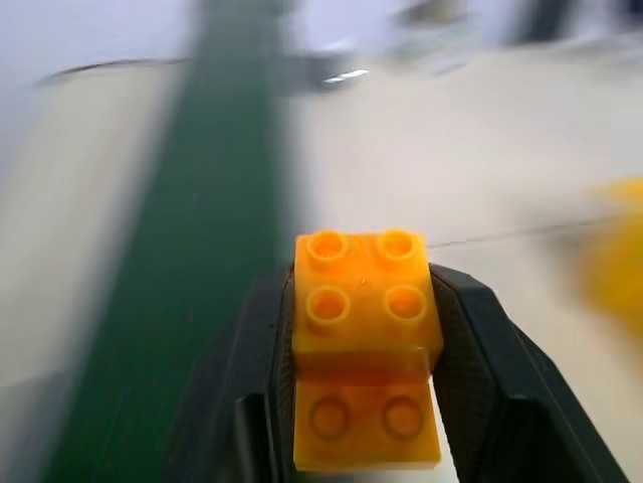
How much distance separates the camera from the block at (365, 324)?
I'd say 0.080 metres.
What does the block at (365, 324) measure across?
0.029 metres, roughly.
